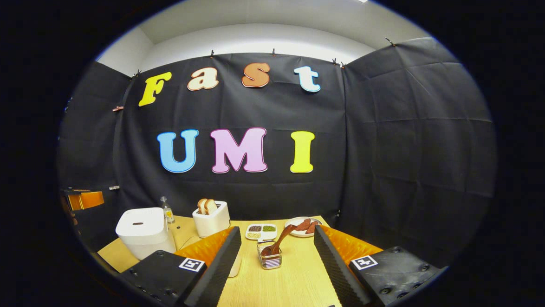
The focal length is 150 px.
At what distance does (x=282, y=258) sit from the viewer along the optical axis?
435mm

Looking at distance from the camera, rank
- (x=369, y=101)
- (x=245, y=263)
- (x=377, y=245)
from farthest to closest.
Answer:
(x=369, y=101), (x=377, y=245), (x=245, y=263)

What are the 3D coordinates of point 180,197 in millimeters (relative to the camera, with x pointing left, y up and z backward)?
(623, -327, -818)

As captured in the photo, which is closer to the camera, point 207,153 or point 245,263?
point 245,263

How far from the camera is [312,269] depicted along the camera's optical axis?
35.2 cm

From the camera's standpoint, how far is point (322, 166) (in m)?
0.982

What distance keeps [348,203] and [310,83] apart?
1.070 metres

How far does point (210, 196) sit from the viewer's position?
0.860 metres

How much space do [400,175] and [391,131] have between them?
0.304 meters

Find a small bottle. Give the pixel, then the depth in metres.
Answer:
(166, 211), 0.636 metres

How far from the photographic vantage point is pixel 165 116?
2.575 ft

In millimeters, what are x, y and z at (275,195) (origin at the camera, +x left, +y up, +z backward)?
(-19, -303, -922)

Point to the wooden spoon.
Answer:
(278, 239)

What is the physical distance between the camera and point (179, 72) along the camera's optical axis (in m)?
0.788

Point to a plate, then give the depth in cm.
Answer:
[304, 225], 68.3 cm

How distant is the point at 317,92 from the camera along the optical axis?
999 mm

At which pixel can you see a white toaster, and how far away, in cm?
(211, 219), 55.6 cm

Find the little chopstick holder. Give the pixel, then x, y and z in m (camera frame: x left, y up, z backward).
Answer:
(269, 258), at (0.011, -0.386, -0.367)

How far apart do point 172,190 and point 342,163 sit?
1238 millimetres

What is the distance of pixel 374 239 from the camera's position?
63.4cm

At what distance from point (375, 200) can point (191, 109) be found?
4.473 feet

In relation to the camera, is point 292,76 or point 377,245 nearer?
point 377,245
